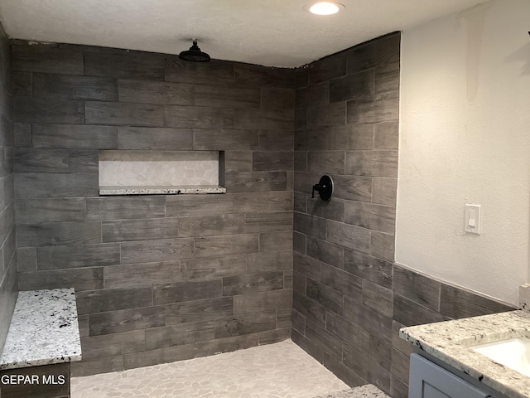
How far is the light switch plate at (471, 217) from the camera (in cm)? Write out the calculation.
Edge pixels: (472, 204), (472, 233)
True size ≈ 13.6 cm
Size in pixels = 233 - 204 = 29 px
Focal length ≈ 450 px
Distance from the camera = focal length × true size / size in pixels = 450 × 13.6 / 29 = 211.0 cm
